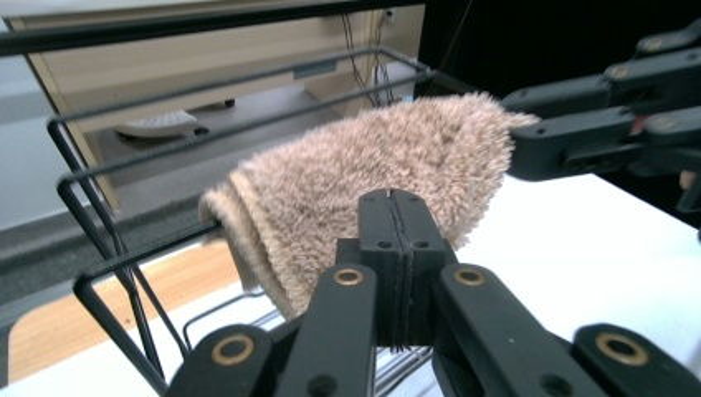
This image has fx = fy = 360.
Q: What's the camera depth reading for the towel located at x=372, y=166, in metres? Digits only.
A: 0.14
Q: Camera-to-spot at pixel x=126, y=191 range, in metres? Digits only.
A: 1.44
Q: Is the spot at pixel x=324, y=369 at less than 0.08 m from the camera?
A: Yep.
Q: Which one is more in the foreground, the spot at pixel x=587, y=186 or the spot at pixel x=146, y=166?
A: spot at pixel x=587, y=186
Q: What distance is the spot at pixel x=190, y=119 from the camera at, in metres? Digits only.
A: 1.68
